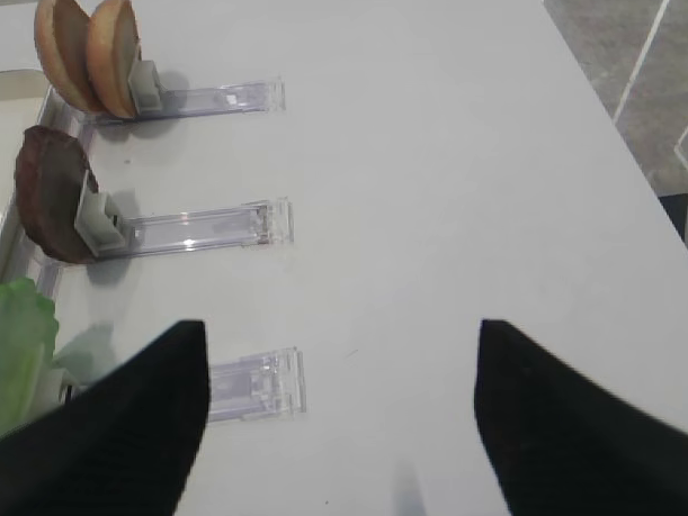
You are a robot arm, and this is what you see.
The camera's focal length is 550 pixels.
the point at [663, 117] or the point at [429, 166] in front: The point at [429, 166]
the point at [327, 8] or the point at [221, 195] in front: The point at [221, 195]
the point at [355, 325] or the point at [530, 14] in front: The point at [355, 325]
